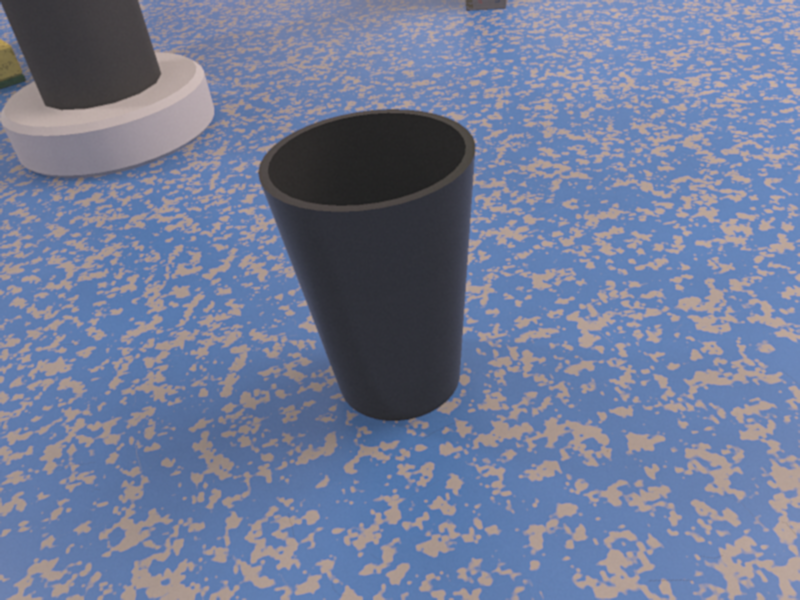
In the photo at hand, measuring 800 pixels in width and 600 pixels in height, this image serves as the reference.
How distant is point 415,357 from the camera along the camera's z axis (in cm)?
24.1

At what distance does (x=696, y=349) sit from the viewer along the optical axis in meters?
0.28

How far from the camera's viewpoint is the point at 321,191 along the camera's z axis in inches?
10.01

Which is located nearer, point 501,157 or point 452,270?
point 452,270

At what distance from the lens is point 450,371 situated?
0.26m

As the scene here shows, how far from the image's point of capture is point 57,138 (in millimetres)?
435

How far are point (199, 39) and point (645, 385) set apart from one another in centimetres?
55.5

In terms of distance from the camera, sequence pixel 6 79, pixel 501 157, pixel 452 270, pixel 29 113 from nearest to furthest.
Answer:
pixel 452 270 < pixel 501 157 < pixel 29 113 < pixel 6 79

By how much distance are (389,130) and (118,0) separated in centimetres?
27.8

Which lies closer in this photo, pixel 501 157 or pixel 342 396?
pixel 342 396

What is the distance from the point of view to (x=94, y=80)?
0.44 m

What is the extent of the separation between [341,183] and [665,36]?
390mm

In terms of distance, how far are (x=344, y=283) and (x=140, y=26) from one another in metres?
0.33

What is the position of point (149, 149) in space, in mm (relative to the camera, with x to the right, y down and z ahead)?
(-158, -95, 453)

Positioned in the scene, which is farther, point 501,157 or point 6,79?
point 6,79

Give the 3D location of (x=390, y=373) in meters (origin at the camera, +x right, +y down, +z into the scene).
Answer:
(-0.003, 0.025, 0.244)

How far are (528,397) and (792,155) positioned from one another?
22.9 cm

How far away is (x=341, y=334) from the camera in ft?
0.78

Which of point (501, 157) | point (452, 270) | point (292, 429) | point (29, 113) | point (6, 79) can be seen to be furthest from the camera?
point (6, 79)

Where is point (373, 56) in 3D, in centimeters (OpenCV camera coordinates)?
(-2.1, -19.5, 57.4)

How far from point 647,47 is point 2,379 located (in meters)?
0.47

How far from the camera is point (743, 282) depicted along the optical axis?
0.30 meters

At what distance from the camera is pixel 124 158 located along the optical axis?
448 mm
